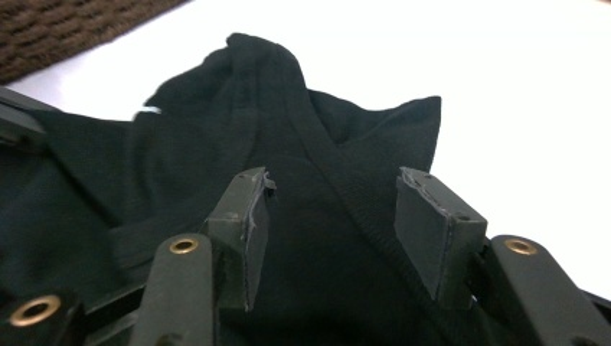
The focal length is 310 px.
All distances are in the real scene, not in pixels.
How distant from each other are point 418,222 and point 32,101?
0.772ft

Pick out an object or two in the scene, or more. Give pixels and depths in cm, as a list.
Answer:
- dark cloth (310, 143): 20.6 cm

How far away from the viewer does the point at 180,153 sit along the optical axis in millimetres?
206

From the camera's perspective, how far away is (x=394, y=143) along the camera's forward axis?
7.98 inches

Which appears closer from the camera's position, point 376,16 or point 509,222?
point 509,222

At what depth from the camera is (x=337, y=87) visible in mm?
236

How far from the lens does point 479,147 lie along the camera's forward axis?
0.20 metres

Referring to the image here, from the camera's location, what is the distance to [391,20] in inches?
10.98

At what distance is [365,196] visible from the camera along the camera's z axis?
18.3 centimetres

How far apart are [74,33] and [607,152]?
0.40m

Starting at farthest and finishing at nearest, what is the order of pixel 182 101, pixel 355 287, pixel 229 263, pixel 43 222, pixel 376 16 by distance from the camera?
pixel 376 16
pixel 182 101
pixel 43 222
pixel 355 287
pixel 229 263

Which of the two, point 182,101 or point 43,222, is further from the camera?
point 182,101

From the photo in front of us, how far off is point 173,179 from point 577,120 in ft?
0.88

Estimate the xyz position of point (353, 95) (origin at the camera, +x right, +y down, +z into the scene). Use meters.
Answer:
(0.036, -0.056, 0.230)

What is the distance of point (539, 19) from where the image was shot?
26.9 centimetres

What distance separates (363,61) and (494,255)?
0.703 ft

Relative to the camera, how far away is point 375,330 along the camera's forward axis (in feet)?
0.47

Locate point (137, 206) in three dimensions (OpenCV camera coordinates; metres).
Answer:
(-0.101, 0.021, 0.189)
